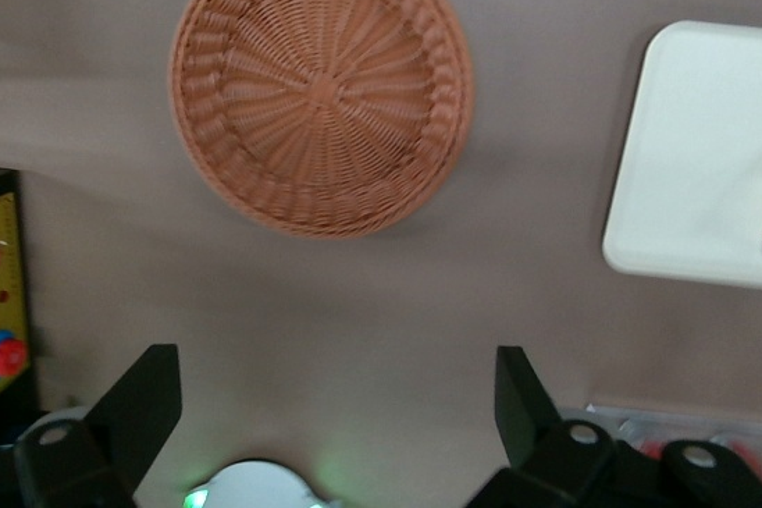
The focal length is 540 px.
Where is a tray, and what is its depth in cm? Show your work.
Position in the image: (698, 160)
Edges: (711, 283), (736, 27)
Span in the image = √((736 - 711)² + (283 - 27)²) = 257 px
Real span ≈ 27.5 cm
Distance = focal length · real span / span in the image = 540 · 27.5 / 257 = 57.8 cm
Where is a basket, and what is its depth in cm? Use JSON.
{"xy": [320, 84], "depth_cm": 55.7}
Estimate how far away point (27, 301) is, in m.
0.658
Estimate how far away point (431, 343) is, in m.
0.646
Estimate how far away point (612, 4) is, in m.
0.531
